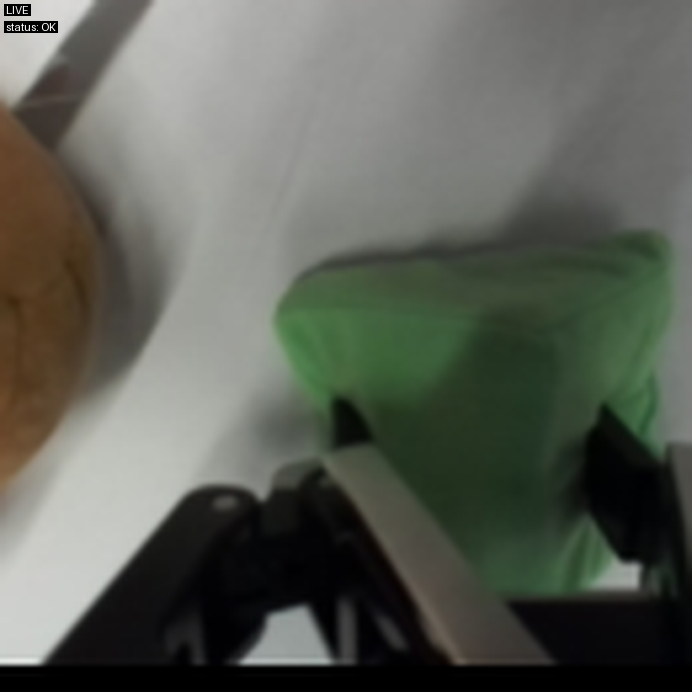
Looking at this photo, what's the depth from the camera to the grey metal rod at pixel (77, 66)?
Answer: about 14.5 cm
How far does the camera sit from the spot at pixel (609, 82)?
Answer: about 14.9 cm
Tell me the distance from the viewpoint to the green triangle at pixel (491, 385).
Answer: about 12.5 cm
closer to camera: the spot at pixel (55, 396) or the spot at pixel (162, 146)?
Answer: the spot at pixel (55, 396)
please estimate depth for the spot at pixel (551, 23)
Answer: about 14.5 cm
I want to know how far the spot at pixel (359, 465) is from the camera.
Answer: about 11.0 cm
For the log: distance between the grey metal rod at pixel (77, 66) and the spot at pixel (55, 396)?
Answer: about 8.0 cm
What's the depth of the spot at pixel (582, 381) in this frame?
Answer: about 13.1 cm
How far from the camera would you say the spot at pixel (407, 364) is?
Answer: about 12.9 cm
